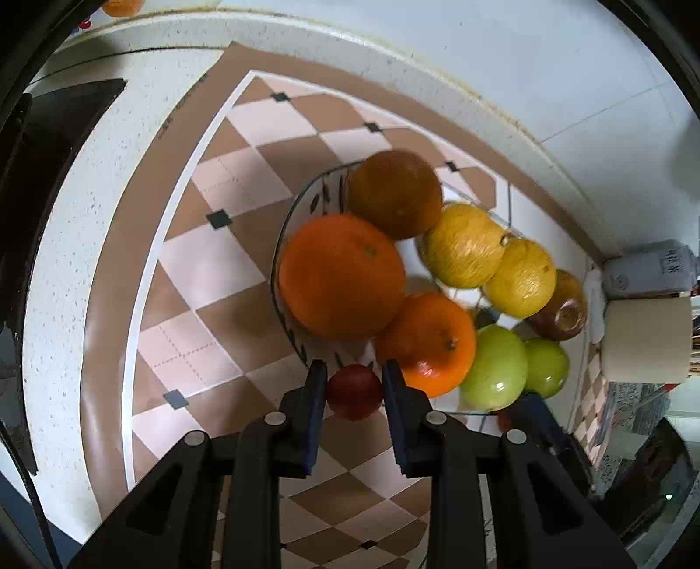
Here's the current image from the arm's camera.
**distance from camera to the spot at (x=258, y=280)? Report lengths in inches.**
roughly 6.3 in

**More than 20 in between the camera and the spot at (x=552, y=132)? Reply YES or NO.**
NO

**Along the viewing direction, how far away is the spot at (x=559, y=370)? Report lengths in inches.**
roughly 6.6 in

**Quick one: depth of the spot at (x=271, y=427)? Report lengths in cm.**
roughly 6.6 cm

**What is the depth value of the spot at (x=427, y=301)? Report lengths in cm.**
roughly 14.1 cm

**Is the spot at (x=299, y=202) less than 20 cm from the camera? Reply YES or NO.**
YES

